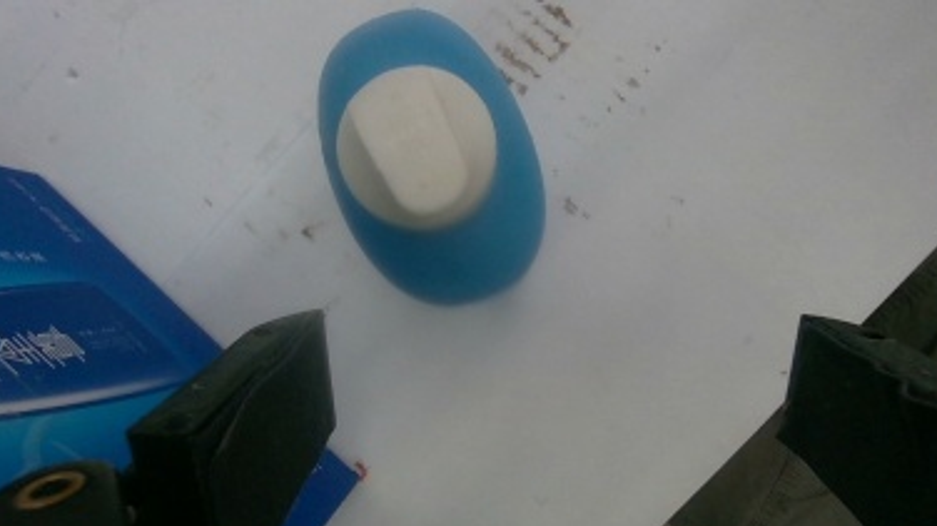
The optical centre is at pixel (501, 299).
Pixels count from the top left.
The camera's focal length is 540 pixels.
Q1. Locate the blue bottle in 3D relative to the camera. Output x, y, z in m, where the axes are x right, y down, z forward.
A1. (-0.013, -0.024, 0.100)

